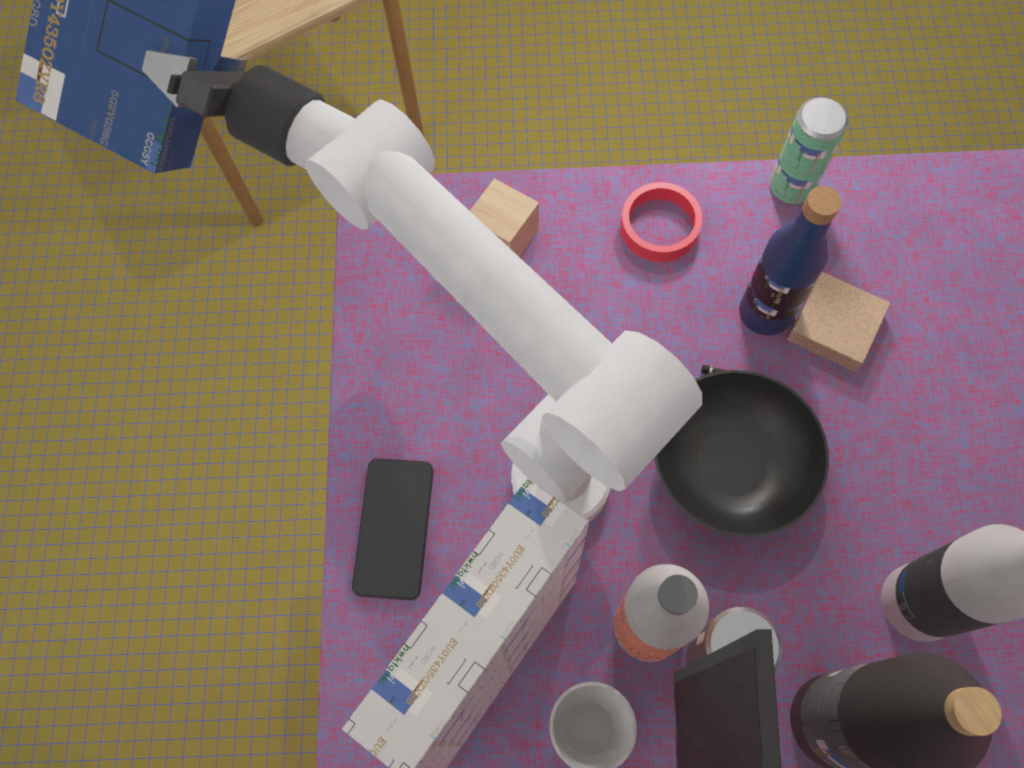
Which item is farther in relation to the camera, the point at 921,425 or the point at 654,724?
the point at 921,425

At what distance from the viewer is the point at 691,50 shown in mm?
2067

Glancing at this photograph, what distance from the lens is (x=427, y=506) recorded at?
0.982 meters

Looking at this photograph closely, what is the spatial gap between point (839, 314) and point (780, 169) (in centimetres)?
18.0

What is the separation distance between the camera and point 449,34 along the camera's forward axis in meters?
2.099

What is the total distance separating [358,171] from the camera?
0.805 meters

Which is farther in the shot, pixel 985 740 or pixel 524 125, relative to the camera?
pixel 524 125

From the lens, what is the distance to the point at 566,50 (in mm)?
2076

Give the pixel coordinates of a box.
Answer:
[473,635]

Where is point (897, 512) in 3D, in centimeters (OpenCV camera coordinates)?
(39.7, 13.2, 97.5)

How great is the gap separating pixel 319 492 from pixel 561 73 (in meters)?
1.037

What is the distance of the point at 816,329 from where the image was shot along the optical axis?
1.023m

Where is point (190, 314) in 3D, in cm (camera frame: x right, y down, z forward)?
(-63.5, -13.7, 187.0)

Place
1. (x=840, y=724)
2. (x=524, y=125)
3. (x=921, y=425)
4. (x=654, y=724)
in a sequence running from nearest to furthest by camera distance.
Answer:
1. (x=840, y=724)
2. (x=654, y=724)
3. (x=921, y=425)
4. (x=524, y=125)

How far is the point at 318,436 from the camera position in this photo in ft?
5.816

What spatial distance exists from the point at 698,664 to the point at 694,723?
5.0 centimetres

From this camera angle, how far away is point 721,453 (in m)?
0.998

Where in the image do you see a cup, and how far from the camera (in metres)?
(592, 726), 0.905 metres

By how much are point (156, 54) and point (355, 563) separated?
51.5 cm
